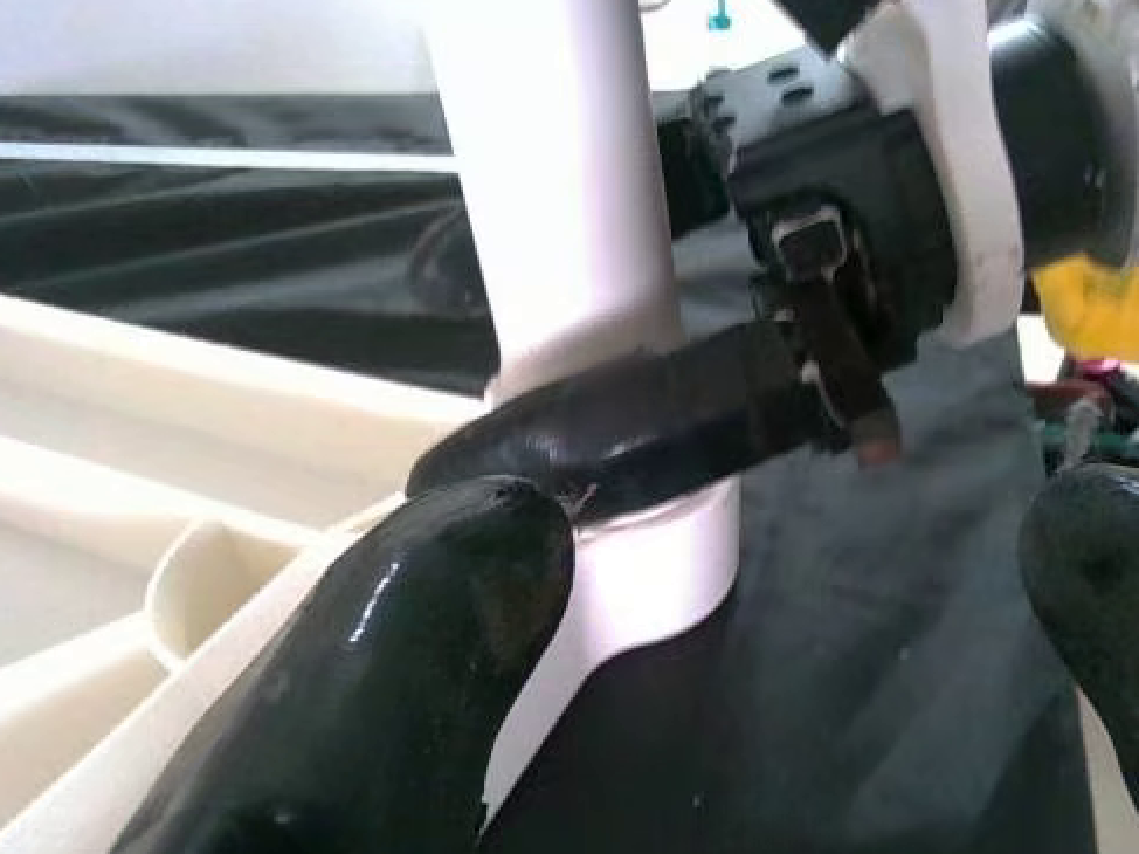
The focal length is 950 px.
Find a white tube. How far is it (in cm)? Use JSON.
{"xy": [534, 29], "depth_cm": 15.8}
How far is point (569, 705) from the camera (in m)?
0.214
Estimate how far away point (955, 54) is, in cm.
14.8
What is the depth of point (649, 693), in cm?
21.7
